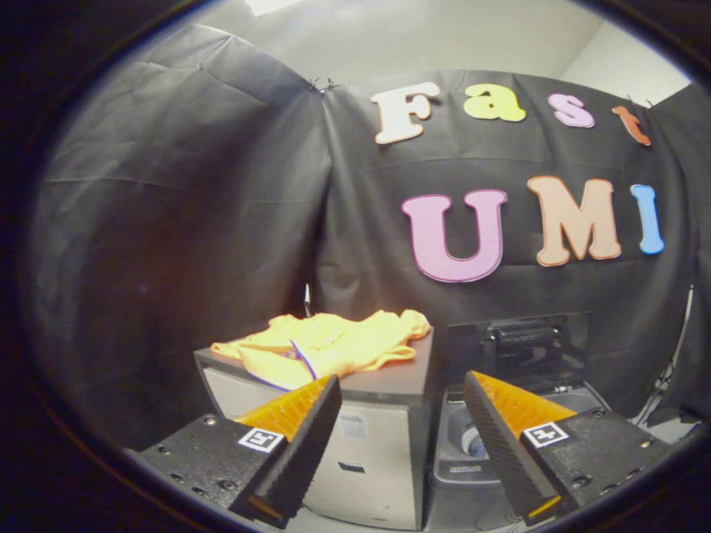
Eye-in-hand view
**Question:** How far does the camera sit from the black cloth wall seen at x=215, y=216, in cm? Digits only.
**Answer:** 54.1

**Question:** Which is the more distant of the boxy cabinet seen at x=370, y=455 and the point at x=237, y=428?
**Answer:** boxy cabinet seen at x=370, y=455

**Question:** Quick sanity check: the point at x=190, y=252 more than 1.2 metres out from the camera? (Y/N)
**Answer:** N

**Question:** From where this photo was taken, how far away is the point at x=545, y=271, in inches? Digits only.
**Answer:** 22.5

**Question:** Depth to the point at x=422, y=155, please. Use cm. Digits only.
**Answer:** 71.1

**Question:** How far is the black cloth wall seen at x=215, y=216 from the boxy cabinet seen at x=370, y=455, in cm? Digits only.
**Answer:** 63.1

